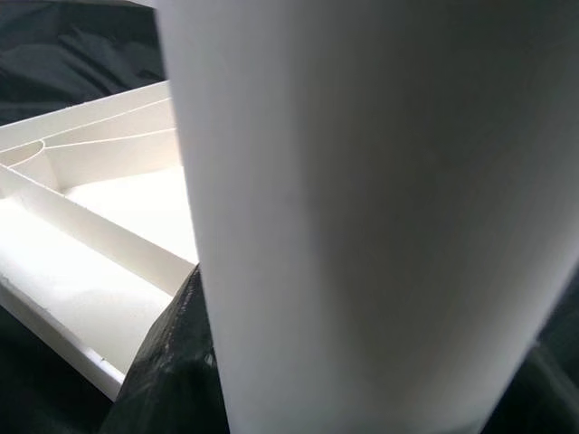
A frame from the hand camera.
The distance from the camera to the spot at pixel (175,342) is 2.4 inches.
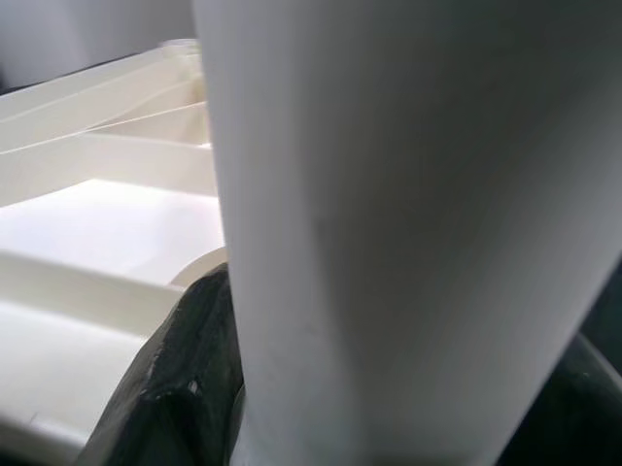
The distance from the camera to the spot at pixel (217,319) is 2.5 inches.
